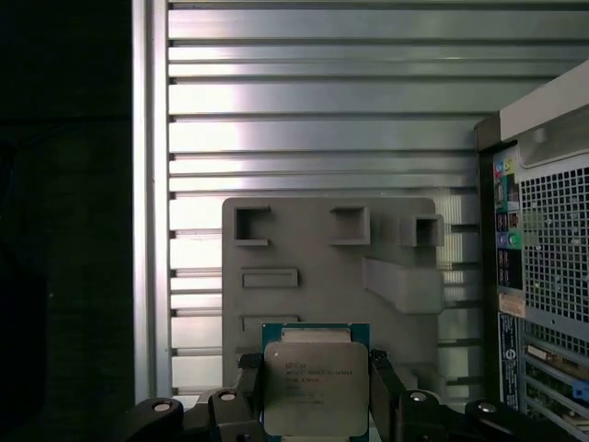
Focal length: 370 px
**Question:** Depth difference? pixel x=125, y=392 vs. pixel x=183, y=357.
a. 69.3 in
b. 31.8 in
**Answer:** b

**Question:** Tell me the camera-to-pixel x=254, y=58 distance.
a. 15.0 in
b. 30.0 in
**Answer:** a

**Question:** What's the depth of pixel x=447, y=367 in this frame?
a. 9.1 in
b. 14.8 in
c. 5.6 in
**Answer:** b

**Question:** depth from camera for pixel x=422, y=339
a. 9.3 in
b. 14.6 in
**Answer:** b

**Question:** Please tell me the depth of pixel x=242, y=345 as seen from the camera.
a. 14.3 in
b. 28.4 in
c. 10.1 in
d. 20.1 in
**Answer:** a

